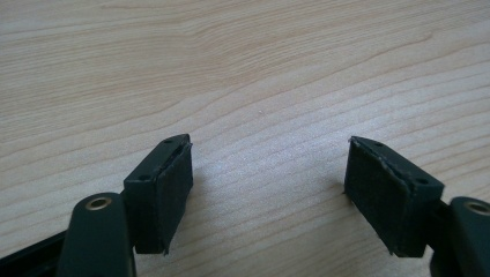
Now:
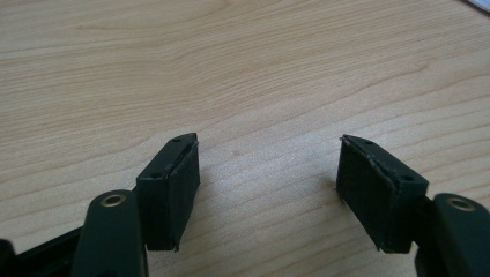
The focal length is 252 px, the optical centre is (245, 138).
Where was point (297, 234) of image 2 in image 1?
[322, 179]
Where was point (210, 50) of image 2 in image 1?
[229, 25]
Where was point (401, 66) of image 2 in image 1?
[407, 36]
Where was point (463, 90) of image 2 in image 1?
[466, 56]
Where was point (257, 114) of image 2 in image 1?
[277, 80]
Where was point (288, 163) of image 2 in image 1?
[309, 120]
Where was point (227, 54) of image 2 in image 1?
[245, 29]
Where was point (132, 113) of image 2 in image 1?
[161, 81]
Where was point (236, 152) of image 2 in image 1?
[261, 112]
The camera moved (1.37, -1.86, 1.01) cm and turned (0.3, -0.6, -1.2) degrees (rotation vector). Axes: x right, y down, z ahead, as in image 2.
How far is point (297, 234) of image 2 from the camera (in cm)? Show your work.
Same point in image 1: (322, 179)
Lens distortion: small
Without the rotation = (322, 179) rotated by (-0.3, 0.6, 1.2) degrees = (324, 182)
Disparity in y = 182 − 234 = -52 px
Pixels from centre = 182 − 138 = 44 px
Depth = (focal length × move down − pixels from centre × move ahead) / disparity = (252 × (-1.86) − 44 × 1.01) / (-52) = (-468.72 − 44.44) / (-52) = -513.16 / (-52) = 9.9 cm
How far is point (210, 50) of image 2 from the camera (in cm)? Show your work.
Same point in image 1: (229, 25)
Lens distortion: small
Without the rotation = (229, 25) rotated by (-0.3, 0.6, 1.2) degrees = (234, 26)
Disparity in x = 234 − 210 = 24 px
Pixels from centre = 234 − 245 = -11 px
Depth = (focal length × move right − pixels from centre × move ahead) / disparity = (252 × 1.37 − (-11) × 1.01) / 24 = (345.24 − (-11.11)) / 24 = 356.35 / 24 = 14.8 cm
